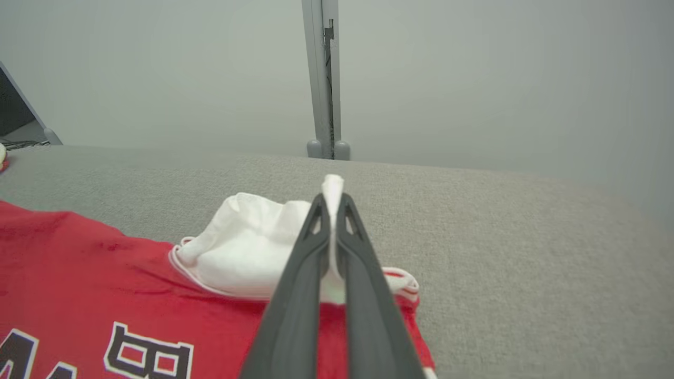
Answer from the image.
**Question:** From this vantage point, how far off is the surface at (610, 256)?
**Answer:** 21 cm

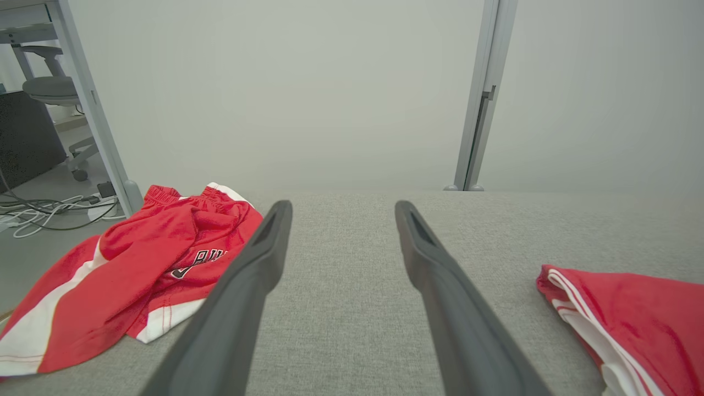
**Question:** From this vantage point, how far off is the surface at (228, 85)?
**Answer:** 67 cm

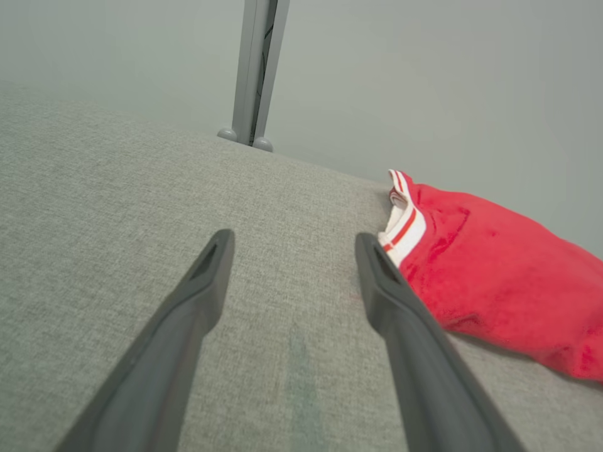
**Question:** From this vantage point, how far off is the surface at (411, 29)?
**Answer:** 44 cm

